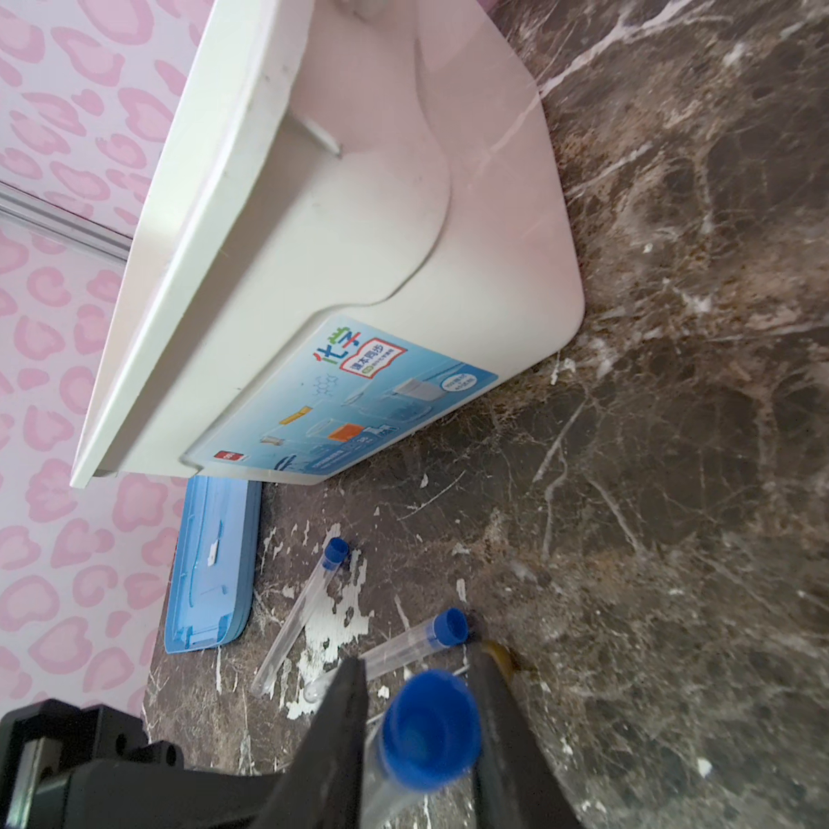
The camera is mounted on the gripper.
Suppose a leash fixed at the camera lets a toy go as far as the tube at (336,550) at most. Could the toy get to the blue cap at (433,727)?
yes

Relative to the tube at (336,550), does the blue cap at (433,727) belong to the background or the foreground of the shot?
the foreground

